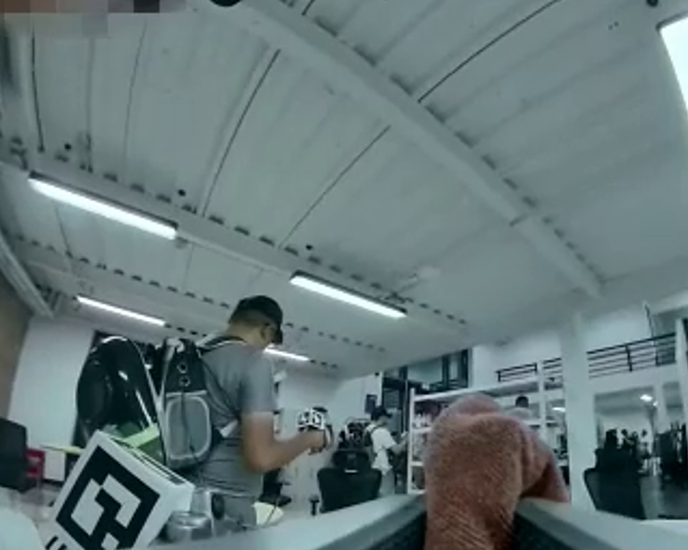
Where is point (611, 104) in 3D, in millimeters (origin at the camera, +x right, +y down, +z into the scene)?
(1325, -1026, 1322)

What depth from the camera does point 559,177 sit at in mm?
1861

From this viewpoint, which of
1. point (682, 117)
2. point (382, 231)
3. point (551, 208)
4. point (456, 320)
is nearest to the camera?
point (682, 117)

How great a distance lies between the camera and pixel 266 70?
1803 mm

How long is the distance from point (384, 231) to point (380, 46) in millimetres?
1528

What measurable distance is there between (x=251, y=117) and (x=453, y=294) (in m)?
2.584

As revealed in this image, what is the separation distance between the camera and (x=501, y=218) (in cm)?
236.9

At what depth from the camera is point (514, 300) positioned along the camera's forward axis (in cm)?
338.9

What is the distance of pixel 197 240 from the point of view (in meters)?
3.029

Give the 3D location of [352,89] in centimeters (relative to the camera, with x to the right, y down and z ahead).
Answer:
(-0.4, -89.8, 158.4)

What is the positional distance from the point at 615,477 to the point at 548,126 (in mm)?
2412

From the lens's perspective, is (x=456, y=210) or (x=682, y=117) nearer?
(x=682, y=117)

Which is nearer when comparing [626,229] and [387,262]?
[626,229]

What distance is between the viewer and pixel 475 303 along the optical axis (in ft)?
11.901

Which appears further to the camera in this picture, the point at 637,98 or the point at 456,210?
the point at 456,210

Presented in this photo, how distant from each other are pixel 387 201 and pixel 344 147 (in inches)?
21.40

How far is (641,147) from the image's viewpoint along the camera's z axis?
56.04 inches

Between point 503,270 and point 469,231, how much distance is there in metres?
0.691

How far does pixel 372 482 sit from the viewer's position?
7.561 ft

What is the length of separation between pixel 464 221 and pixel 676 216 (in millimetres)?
1742

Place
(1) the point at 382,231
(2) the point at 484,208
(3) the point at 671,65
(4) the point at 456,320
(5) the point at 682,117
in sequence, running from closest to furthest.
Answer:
(3) the point at 671,65 < (5) the point at 682,117 < (2) the point at 484,208 < (1) the point at 382,231 < (4) the point at 456,320

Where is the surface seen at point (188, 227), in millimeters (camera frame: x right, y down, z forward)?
(-1349, -425, 2983)

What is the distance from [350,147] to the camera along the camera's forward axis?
7.123ft
